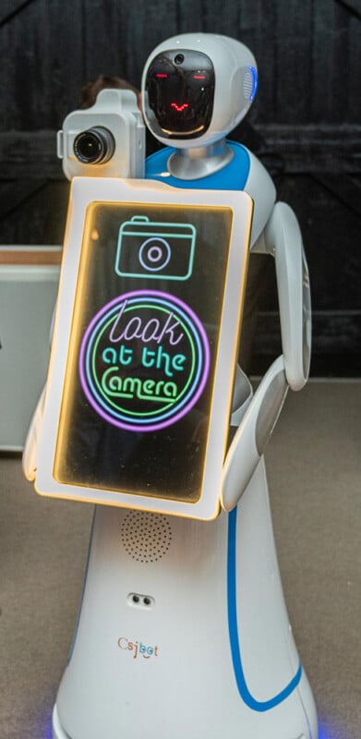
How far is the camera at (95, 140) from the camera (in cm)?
132.7
